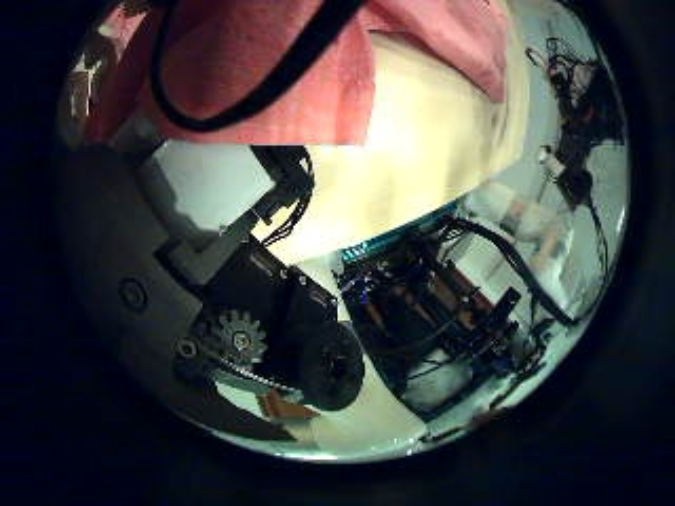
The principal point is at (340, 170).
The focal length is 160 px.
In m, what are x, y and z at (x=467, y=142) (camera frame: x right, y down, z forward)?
(0.202, -0.045, 0.208)

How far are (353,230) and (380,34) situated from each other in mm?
211

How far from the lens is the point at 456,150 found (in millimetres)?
205

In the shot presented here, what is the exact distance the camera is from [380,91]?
0.135 m

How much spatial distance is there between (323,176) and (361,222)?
3.20 inches

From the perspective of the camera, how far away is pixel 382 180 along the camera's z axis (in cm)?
17.4

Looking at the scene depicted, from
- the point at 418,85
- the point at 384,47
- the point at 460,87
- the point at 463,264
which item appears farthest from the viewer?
the point at 463,264

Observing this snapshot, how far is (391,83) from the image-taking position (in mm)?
135

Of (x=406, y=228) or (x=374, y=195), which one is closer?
(x=374, y=195)

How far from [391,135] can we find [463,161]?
16.4 cm

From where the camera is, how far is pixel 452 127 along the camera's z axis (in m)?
0.184

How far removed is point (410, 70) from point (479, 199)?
0.360 meters

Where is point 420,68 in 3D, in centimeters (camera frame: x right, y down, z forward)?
(8.5, -10.8, 13.8)

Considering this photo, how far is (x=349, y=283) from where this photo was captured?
0.320 meters

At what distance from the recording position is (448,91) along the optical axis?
16.1cm

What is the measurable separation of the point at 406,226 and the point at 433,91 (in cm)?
25.5

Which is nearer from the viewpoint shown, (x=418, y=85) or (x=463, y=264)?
(x=418, y=85)

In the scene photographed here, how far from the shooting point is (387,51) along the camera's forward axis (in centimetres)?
12.2

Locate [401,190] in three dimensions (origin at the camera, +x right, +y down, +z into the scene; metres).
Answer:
(0.077, 0.025, 0.191)

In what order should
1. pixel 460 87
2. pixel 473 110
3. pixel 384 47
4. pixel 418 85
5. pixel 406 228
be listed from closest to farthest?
pixel 384 47 → pixel 418 85 → pixel 460 87 → pixel 473 110 → pixel 406 228

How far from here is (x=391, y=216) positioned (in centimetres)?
20.2

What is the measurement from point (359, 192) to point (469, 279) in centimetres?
165.5

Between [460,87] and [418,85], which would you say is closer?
[418,85]
